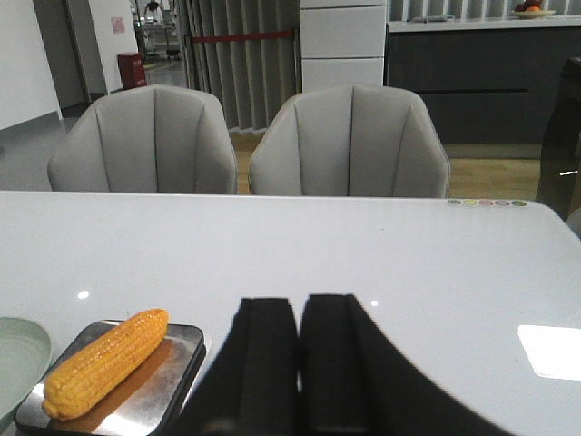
the spot at pixel (x=359, y=164) camera range:
114.9 cm.
the spot at pixel (x=211, y=260) to the spot at pixel (x=263, y=159) straight line:
46.8 cm.
est. distance the spot at pixel (x=61, y=185) to the spot at pixel (x=359, y=164):
76.0 cm.
lens-to-spot at pixel (x=61, y=185) distance:
114.2 cm.
camera depth of the spot at pixel (x=263, y=159):
110.7 cm.
camera-to-spot at pixel (x=369, y=111) distance:
112.4 cm.
the spot at pixel (x=211, y=260) vs the spot at pixel (x=98, y=122) closest:
The spot at pixel (x=211, y=260).
the spot at pixel (x=79, y=374) distance from viewpoint:
37.8 cm.
